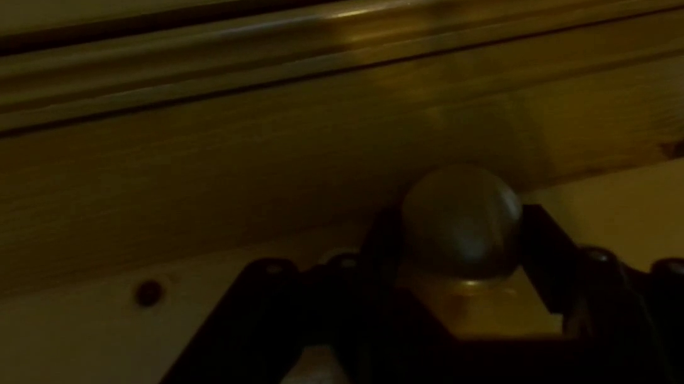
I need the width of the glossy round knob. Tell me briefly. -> Somewhere near 38 millimetres.
